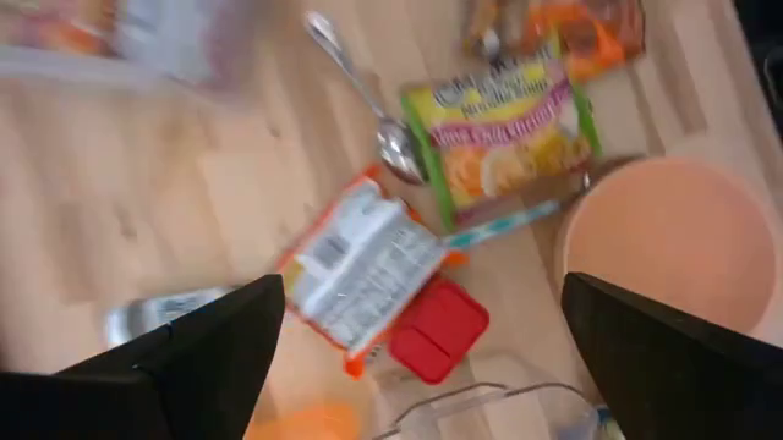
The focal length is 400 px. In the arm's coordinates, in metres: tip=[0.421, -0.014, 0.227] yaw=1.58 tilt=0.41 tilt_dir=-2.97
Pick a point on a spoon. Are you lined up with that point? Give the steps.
Spoon: at (398, 147)
Where the gripper would land: (426, 262)
Offset right in the image ≈ -0.024 m
Offset up in the image ≈ 0.098 m
Image right, in the arm's axes = (cos(yaw), sin(yaw)) = (cos(1.58), sin(1.58)) = (-0.009, 1.000)
Image up, in the arm's axes = (-sin(yaw), cos(yaw)) = (-1.000, -0.009)
Move = offset right × image right + offset up × image up = -0.024 × (-0.009, 1.000) + 0.098 × (-1.000, -0.009) = (-0.098, -0.025) m
New position = tip + move = (0.421, -0.014) + (-0.098, -0.025) = (0.323, -0.039) m
Length of the move = √((-0.098)² + (-0.025)²) = 0.101 m
Lined up (within 0.02 m)? 0.101 ≥ 0.02, so no
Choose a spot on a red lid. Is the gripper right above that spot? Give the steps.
Red lid: at (442, 324)
Where the gripper would land: (426, 262)
Offset right in the image ≈ 0.010 m
Offset up in the image ≈ -0.041 m
Image right, in the arm's axes = (cos(yaw), sin(yaw)) = (cos(1.58), sin(1.58)) = (-0.009, 1.000)
Image up, in the arm's axes = (-sin(yaw), cos(yaw)) = (-1.000, -0.009)
Move = offset right × image right + offset up × image up = 0.010 × (-0.009, 1.000) + (-0.041) × (-1.000, -0.009) = (0.041, 0.010) m
New position = tip + move = (0.421, -0.014) + (0.041, 0.010) = (0.462, -0.004) m
Length of the move = √(0.041² + 0.010²) = 0.042 m
Lined up (within 0.02 m)? 0.042 ≥ 0.02, so no
